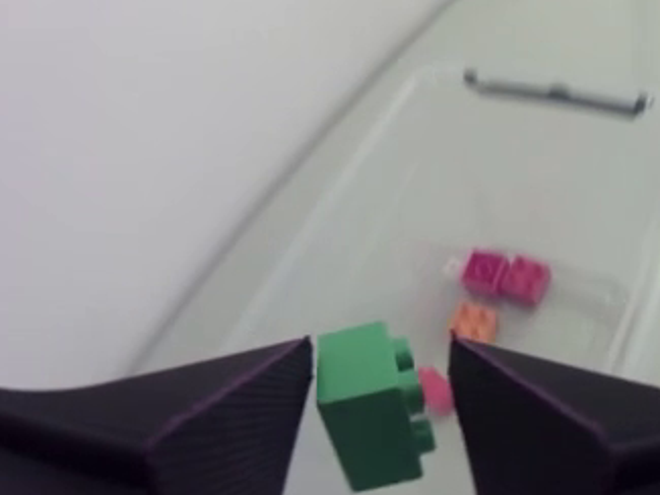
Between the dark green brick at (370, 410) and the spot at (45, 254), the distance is 0.452 m.
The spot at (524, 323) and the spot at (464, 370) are 0.285 m apart.
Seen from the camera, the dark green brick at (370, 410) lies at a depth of 0.101 m.
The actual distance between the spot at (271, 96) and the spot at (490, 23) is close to 0.334 m.
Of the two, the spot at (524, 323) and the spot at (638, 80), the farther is the spot at (638, 80).
